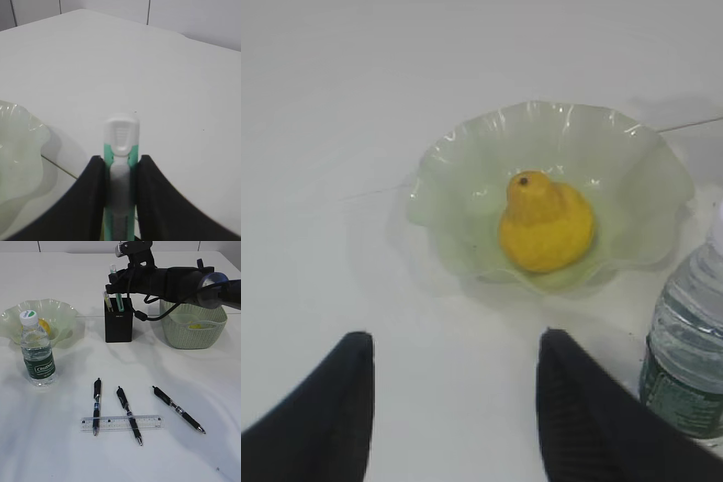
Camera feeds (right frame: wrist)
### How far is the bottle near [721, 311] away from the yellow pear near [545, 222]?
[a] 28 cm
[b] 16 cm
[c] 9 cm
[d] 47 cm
[b] 16 cm

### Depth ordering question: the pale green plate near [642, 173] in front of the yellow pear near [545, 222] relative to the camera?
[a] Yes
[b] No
[b] No

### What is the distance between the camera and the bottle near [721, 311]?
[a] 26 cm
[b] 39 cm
[a] 26 cm

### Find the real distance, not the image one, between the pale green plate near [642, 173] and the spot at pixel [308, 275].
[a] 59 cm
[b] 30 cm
[b] 30 cm

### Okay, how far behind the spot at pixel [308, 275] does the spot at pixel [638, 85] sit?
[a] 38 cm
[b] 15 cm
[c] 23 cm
[b] 15 cm

